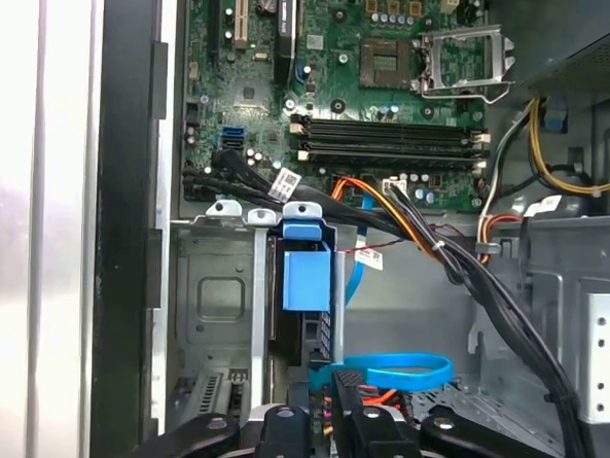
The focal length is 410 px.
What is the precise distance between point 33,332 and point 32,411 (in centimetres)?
6.1

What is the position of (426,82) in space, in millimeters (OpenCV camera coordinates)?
(99, -119, 333)

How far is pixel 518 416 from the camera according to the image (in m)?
0.291

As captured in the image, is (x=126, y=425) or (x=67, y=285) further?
(x=67, y=285)

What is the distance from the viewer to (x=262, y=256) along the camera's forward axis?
0.593 ft

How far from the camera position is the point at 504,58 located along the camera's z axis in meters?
0.317

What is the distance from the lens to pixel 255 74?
31.9 centimetres

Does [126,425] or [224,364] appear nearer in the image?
[126,425]

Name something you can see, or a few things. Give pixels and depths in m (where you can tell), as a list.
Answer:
- blue cable (404, 370)
- drive cage (211, 297): 0.326 m

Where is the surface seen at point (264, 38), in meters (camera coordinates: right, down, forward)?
(-0.032, -0.151, 0.321)

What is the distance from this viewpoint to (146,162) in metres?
0.157

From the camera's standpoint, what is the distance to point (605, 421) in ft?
0.629

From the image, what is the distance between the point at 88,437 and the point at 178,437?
8.2cm

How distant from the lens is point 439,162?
313 mm

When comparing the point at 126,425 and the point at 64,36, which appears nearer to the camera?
the point at 126,425

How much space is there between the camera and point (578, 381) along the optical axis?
198mm

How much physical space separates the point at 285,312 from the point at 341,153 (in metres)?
0.153

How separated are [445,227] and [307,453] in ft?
0.928
